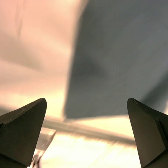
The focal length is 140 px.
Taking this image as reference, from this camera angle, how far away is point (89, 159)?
29.7 centimetres

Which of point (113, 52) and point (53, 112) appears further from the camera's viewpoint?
point (53, 112)

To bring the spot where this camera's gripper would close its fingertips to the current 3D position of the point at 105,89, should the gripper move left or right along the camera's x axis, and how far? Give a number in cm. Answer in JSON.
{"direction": "right", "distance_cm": 2.9}

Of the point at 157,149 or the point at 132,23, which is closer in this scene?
the point at 157,149

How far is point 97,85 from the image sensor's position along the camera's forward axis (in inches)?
7.72

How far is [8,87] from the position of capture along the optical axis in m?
0.182

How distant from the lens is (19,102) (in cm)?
19.7

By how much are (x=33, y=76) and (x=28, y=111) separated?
0.075 metres

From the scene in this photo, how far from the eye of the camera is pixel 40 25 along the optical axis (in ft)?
0.474

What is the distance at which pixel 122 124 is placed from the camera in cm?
25.4

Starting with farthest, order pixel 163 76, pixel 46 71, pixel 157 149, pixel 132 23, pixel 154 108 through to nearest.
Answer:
pixel 154 108
pixel 163 76
pixel 46 71
pixel 132 23
pixel 157 149

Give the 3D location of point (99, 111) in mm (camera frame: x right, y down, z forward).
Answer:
(26, 46, 227)

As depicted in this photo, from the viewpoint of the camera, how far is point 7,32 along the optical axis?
5.70 inches

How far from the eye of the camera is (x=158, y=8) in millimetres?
145

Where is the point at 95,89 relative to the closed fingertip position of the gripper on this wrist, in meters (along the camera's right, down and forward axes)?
(0.013, -0.010, 0.050)

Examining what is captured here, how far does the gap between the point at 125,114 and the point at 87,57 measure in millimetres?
132

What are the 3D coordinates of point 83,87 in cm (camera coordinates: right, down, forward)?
(0.0, 0.5, 19.5)

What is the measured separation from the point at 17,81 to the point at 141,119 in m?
0.153

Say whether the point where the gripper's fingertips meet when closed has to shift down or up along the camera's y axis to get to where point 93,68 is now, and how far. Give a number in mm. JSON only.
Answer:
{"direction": "up", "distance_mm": 38}

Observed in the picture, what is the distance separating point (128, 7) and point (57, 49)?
90mm

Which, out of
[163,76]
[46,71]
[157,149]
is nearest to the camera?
[157,149]

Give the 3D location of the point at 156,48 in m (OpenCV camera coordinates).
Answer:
(0.094, -0.047, 0.172)

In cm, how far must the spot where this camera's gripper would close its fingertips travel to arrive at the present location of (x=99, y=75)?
5.1

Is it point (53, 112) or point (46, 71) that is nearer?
point (46, 71)

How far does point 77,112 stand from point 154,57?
0.141m

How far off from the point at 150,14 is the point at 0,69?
0.607 ft

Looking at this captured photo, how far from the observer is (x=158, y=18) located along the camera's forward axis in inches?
5.96
